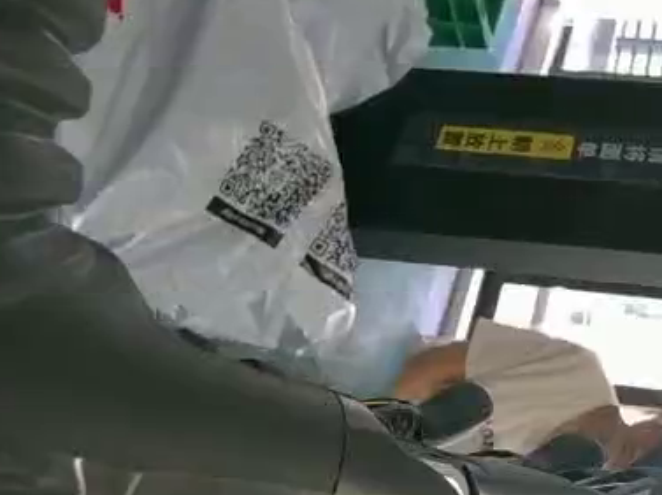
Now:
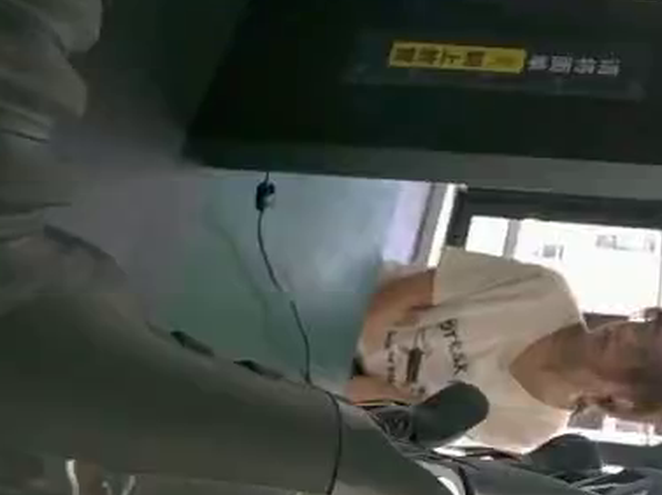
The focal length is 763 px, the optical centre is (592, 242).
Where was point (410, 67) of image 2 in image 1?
[458, 151]
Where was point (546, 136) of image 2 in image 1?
[595, 224]
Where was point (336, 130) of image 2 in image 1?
[383, 214]
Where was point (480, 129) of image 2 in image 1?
[527, 215]
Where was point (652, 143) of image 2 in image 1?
out of view
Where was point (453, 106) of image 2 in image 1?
[501, 191]
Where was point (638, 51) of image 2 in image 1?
out of view
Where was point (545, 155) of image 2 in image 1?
[593, 244]
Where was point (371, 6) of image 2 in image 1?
[422, 89]
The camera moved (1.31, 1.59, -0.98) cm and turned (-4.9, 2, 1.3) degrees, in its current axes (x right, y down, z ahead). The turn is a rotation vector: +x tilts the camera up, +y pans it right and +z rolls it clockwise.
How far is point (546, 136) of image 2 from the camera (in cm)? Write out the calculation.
In image 1: (595, 224)
Lens distortion: small
Corrected for the turn = (595, 224) rotated by (4.9, -2, -1.3) degrees = (567, 159)
Disparity in y = 159 - 136 = 23 px
Pixels from centre = 159 - 242 = -83 px
Depth = (focal length * move down - pixels from centre * move ahead) / disparity = (763 * 1.59 - (-83) * (-0.98)) / 23 = (1213.17 - 81.34) / 23 = 1131.83 / 23 = 49.2 cm
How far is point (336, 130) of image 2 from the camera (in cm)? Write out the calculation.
In image 1: (383, 214)
Lens distortion: small
Corrected for the turn = (383, 214) rotated by (4.9, -2, -1.3) degrees = (351, 153)
Disparity in y = 153 - 130 = 23 px
Pixels from centre = 153 - 242 = -89 px
Depth = (focal length * move down - pixels from centre * move ahead) / disparity = (763 * 1.59 - (-89) * (-0.98)) / 23 = (1213.17 - 87.22) / 23 = 1125.95 / 23 = 49.0 cm
